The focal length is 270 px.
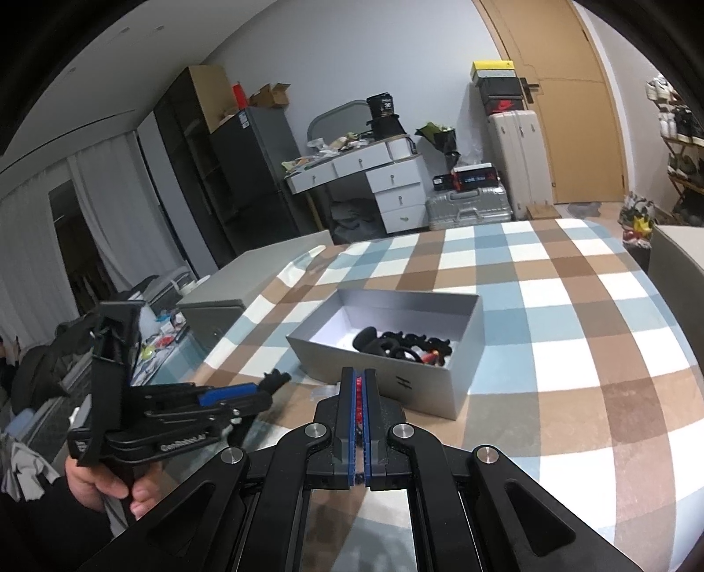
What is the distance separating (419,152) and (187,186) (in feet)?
7.578

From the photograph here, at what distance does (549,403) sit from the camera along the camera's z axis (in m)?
0.175

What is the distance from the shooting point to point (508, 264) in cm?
37.5

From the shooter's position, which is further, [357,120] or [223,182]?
[223,182]

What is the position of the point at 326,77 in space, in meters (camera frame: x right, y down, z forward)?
(-0.266, -1.876, 1.628)

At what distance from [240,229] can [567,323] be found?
262.9 cm

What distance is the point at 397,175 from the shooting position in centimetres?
158.1

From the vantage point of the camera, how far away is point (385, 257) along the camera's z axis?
55.7cm

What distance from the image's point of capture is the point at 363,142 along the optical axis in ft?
5.192

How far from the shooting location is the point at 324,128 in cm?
186.5

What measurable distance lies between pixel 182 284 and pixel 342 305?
163.6 cm

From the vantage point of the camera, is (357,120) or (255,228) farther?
(255,228)

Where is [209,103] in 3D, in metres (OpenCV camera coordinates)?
(-1.365, -1.847, 1.675)

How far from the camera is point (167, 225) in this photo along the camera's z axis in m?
2.537

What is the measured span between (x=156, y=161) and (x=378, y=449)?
11.478ft

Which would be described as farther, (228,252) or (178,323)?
(228,252)

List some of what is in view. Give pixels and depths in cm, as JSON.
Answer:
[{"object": "silver box", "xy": [387, 379], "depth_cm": 22.0}]

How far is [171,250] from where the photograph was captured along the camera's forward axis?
2.788 metres
